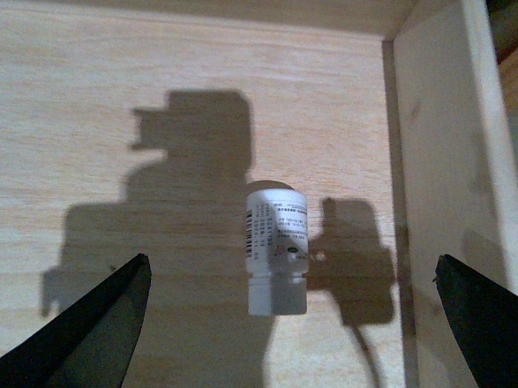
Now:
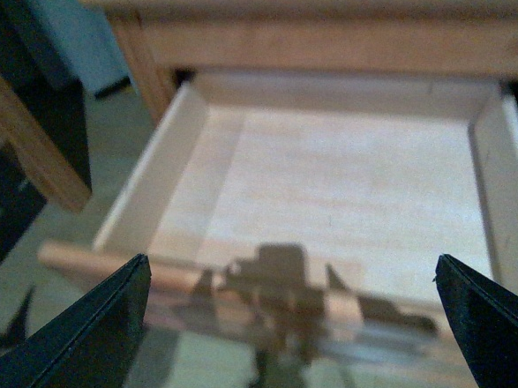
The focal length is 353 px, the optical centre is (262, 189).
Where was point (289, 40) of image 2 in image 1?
out of view
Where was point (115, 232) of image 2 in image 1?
out of view
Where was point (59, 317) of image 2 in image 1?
on the gripper
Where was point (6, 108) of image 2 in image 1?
out of view
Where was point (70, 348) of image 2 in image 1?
on the gripper
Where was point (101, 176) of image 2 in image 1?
out of view
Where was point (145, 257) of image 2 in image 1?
on the gripper
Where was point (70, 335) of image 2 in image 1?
on the gripper
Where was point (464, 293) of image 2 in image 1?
on the gripper
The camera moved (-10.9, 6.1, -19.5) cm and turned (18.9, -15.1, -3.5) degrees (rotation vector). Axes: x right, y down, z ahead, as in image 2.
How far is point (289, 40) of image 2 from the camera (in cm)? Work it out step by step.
In image 1: out of view, so can't triangulate
Depth by eye ≈ 32.2 cm
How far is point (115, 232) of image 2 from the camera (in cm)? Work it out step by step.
In image 1: out of view, so can't triangulate
Depth by eye ≈ 30.1 cm
